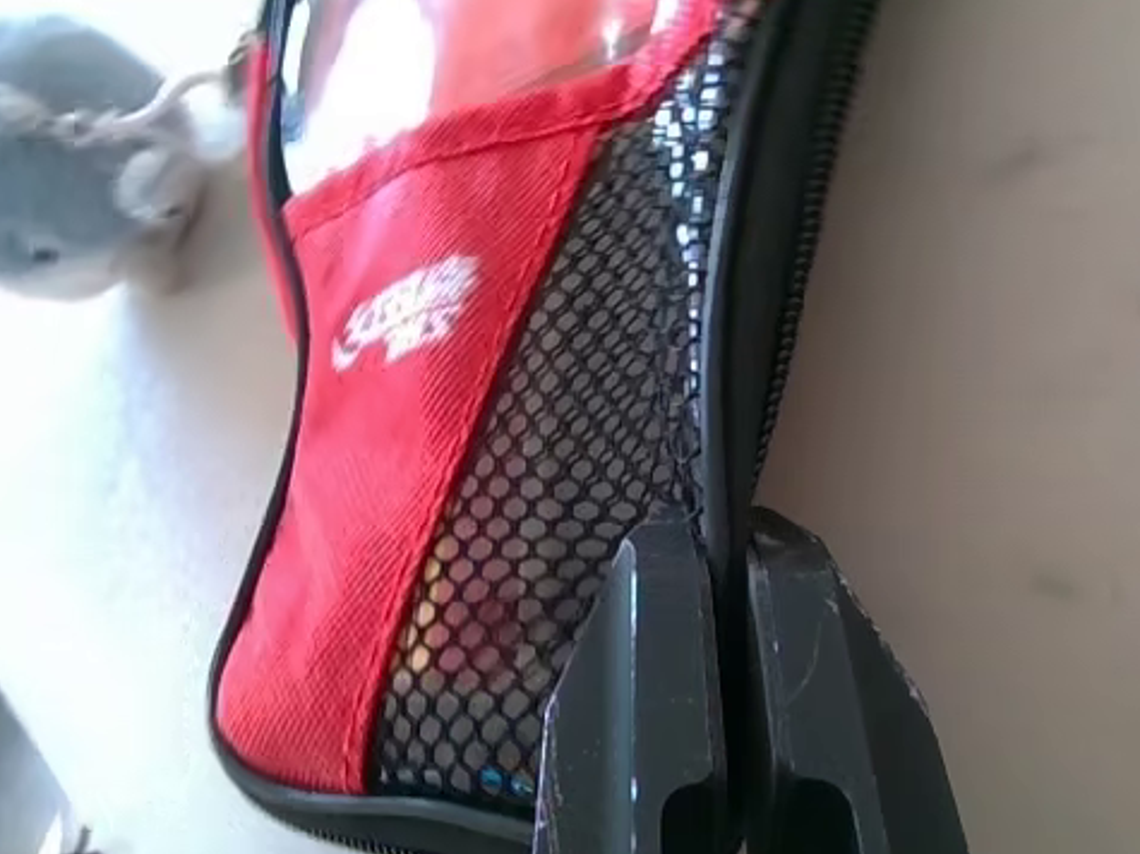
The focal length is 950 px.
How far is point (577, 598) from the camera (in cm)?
12.4
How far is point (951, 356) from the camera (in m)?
0.135
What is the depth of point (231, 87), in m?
0.245
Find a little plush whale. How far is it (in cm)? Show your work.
Location: (32, 154)
Edges: (40, 296), (84, 23)
Apparent size = √((84 - 40)² + (296 - 23)²) = 277 px
Actual size ≈ 6.9 cm
Depth = focal length · actual size / apparent size = 950 · 6.9 / 277 = 23.7 cm
